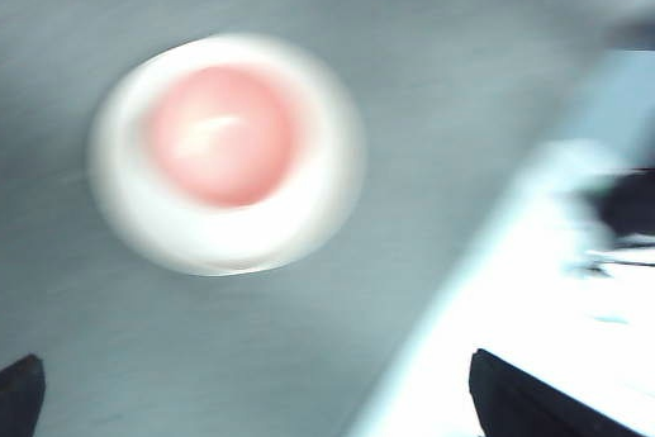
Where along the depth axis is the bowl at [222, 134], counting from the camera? approx. 0.482 m
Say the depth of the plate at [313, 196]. approx. 0.475 m
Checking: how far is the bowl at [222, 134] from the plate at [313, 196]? approx. 0.093 m
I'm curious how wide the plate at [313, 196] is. approx. 0.230 m
